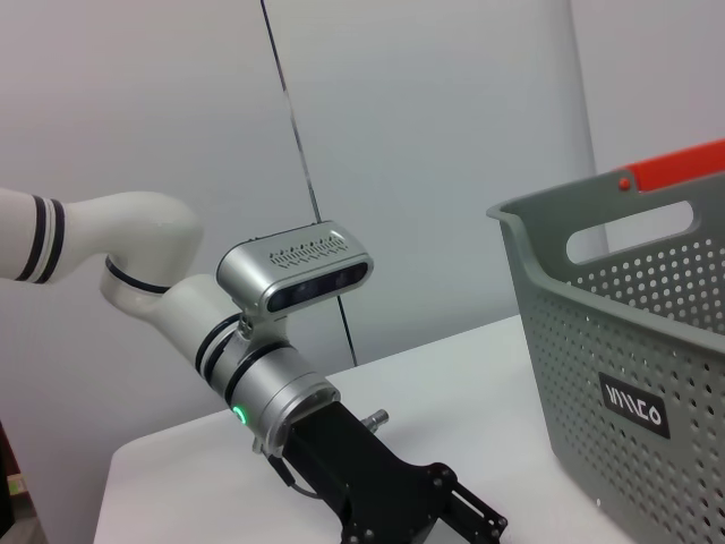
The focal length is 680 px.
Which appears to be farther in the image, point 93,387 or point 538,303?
point 93,387

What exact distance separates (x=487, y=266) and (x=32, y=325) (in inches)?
20.83

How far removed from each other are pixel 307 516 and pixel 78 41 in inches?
20.76

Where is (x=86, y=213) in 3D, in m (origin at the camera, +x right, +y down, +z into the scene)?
(-0.203, -0.044, 0.497)

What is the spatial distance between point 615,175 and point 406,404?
0.291 metres

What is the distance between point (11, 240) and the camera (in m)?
0.461

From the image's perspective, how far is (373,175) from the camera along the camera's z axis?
0.816 meters

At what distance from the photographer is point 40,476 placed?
0.766m

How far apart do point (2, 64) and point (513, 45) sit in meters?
0.554

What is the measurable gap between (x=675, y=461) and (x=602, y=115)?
1.839 feet

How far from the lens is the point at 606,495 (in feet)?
1.381

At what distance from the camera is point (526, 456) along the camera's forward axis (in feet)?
1.736

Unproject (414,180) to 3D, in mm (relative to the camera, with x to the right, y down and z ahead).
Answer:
(53, -113, 828)

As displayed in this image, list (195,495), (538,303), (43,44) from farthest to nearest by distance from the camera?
(43,44), (195,495), (538,303)

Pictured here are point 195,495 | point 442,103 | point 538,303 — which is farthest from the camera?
point 442,103

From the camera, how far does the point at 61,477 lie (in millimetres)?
772

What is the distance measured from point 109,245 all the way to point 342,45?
1.293ft

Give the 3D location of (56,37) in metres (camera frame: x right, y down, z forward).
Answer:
(-0.320, -0.241, 0.706)

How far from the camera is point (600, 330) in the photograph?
0.361m

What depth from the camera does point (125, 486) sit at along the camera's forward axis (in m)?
0.647

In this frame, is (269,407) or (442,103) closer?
(269,407)

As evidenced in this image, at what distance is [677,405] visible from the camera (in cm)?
31.6
